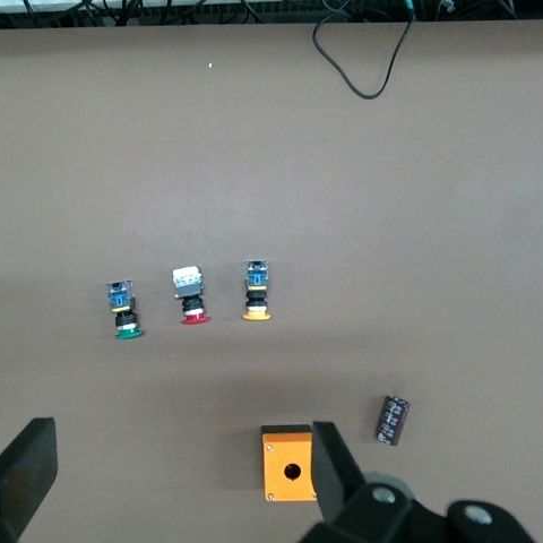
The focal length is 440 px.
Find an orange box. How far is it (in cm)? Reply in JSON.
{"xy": [285, 444], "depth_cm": 56.7}
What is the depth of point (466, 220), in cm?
61.2
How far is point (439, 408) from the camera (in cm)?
62.1
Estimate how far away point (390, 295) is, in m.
0.618
